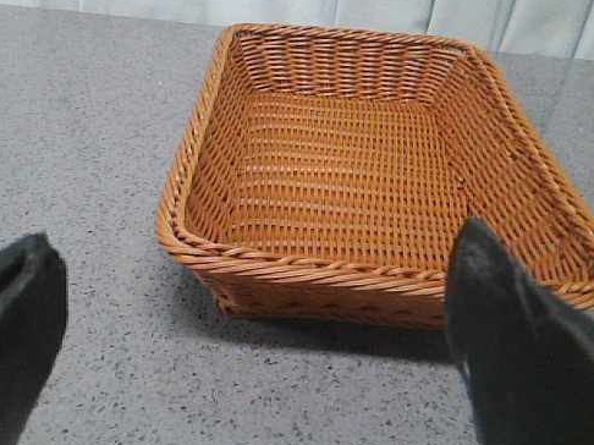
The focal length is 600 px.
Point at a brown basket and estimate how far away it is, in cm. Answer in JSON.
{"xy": [340, 152], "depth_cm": 49.2}
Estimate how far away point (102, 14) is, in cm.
75.0
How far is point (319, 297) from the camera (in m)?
0.310
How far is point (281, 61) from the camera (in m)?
0.568
